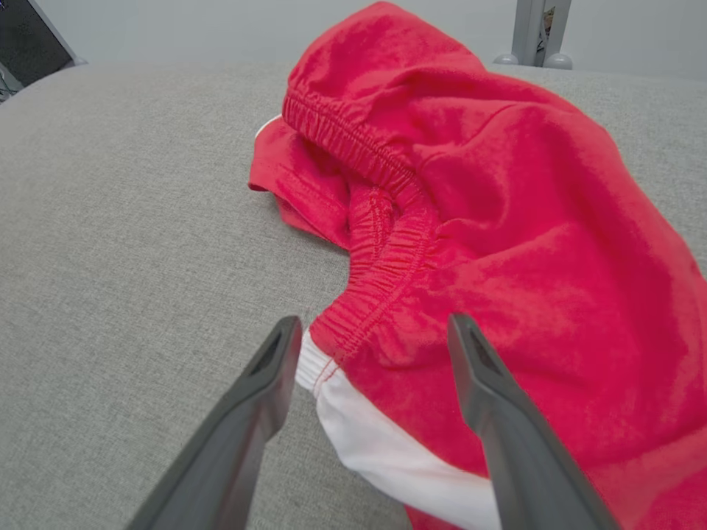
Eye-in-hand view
Between the garment @ (489, 221) and pixel (615, 116), the lens is nearest to the garment @ (489, 221).
The z-distance from the camera to pixel (256, 293) is 185 mm.
The estimated depth of pixel (176, 150) from the camera is 278 mm.
Looking through the camera, pixel (275, 26) is about 616 mm away.
In camera coordinates, pixel (488, 182) has a depth of 142 mm.
Looking through the camera, pixel (90, 36) is about 793 mm away.
The estimated distance from pixel (90, 36) to the garment @ (489, 221) is 1023 mm.
The depth at pixel (476, 370) is 83 mm.
